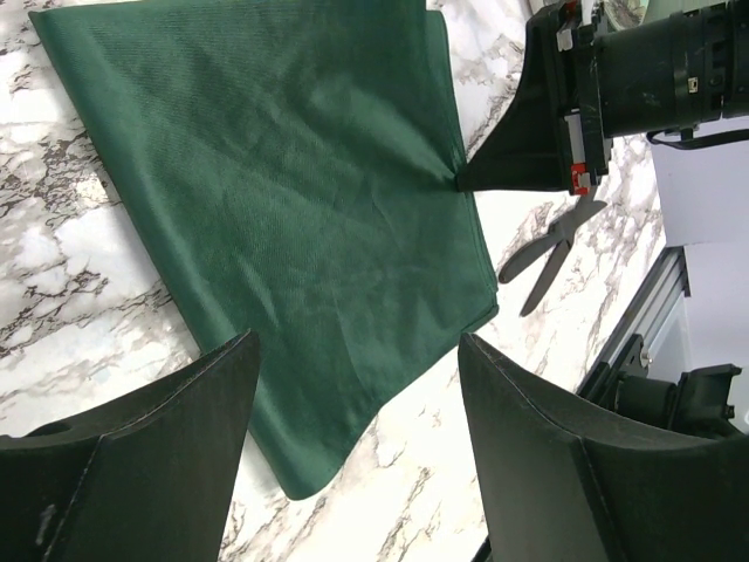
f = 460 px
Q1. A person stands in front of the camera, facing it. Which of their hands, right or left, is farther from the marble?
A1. left

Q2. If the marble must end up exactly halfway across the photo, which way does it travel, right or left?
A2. right

